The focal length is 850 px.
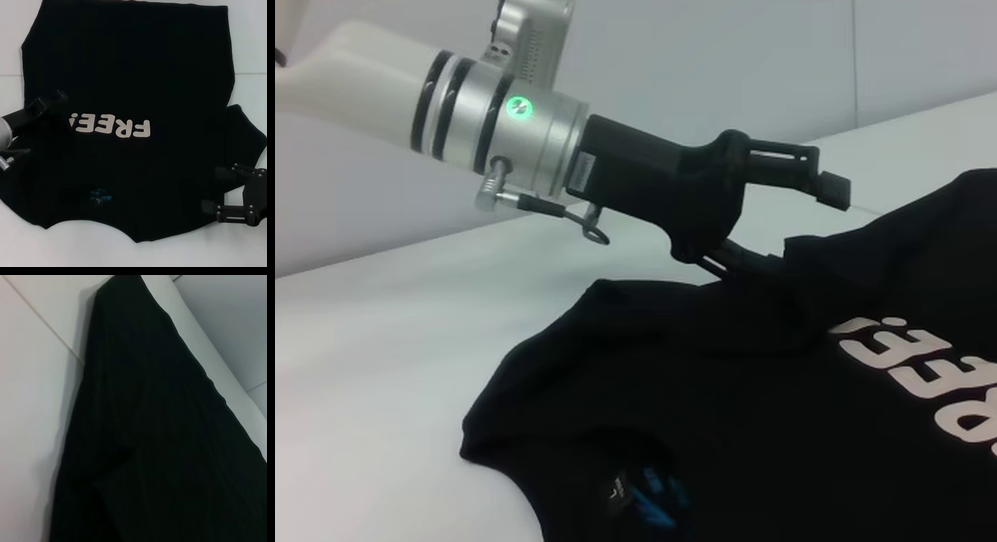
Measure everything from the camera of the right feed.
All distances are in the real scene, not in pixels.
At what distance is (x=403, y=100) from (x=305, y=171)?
307mm

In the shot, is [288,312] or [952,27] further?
[952,27]

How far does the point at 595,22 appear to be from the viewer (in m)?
0.792

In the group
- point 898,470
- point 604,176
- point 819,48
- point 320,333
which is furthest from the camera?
point 819,48

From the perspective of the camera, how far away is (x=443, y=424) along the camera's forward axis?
0.450 meters

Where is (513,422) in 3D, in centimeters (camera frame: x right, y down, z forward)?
(-6.1, 7.5, 42.9)

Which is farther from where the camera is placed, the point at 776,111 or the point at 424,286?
the point at 776,111

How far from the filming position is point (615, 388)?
0.449 m

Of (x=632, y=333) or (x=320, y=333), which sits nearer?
(x=632, y=333)

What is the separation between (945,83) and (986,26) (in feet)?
0.268

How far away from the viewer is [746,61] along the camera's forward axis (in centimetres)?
87.4

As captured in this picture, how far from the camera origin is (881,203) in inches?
27.32

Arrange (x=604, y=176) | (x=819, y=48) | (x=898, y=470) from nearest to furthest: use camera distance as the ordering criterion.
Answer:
(x=898, y=470)
(x=604, y=176)
(x=819, y=48)

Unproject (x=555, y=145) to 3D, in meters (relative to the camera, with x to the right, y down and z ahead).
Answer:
(-0.044, -0.069, 0.467)

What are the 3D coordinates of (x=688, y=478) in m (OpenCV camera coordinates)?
(0.023, 0.089, 0.366)

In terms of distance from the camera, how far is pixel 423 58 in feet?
1.509

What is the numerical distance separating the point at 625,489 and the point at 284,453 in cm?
19.6

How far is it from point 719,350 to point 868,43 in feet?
1.903

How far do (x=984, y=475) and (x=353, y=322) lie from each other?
429 millimetres

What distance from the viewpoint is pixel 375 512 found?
38.5 centimetres

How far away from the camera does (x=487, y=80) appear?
465 mm

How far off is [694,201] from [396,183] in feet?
1.222

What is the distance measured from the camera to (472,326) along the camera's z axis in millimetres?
571
